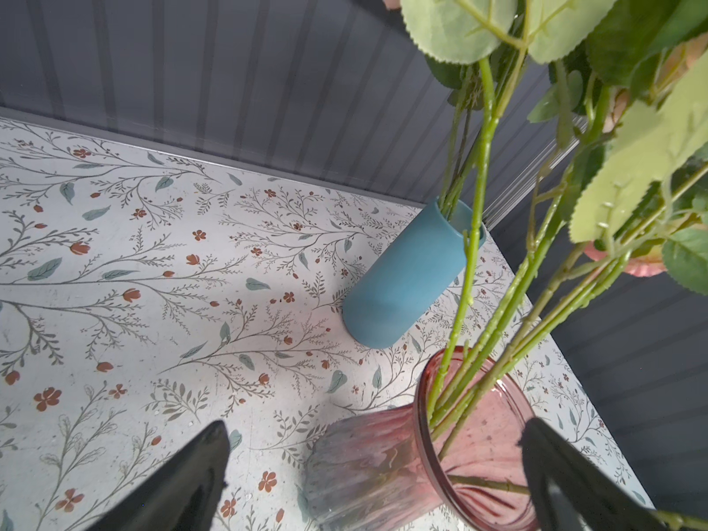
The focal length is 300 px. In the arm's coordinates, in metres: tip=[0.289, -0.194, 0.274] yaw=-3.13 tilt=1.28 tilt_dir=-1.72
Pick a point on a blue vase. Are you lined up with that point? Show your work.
Blue vase: pixel (405, 280)
Going straight down, the gripper lands at: (236, 521)
Error right in the picture: about 0.103 m
Error up in the picture: about 0.197 m
Picture right, in the arm's axes = (cos(yaw), sin(yaw)) = (cos(-3.13), sin(-3.13)) = (-1.000, -0.012)
Picture up, in the arm's axes = (-sin(yaw), cos(yaw)) = (0.012, -1.000)
Move = error right * picture right + error up * picture up = 0.103 * (-1.000, -0.012) + 0.197 * (0.012, -1.000) = (-0.101, -0.198) m
Goal = tip + move = (0.289, -0.194) + (-0.101, -0.198) = (0.188, -0.392) m
Distance to move = sqrt((-0.101)^2 + (-0.198)^2) = 0.222 m
Lined up (within 0.02 m)? 0.222 >= 0.02, so no
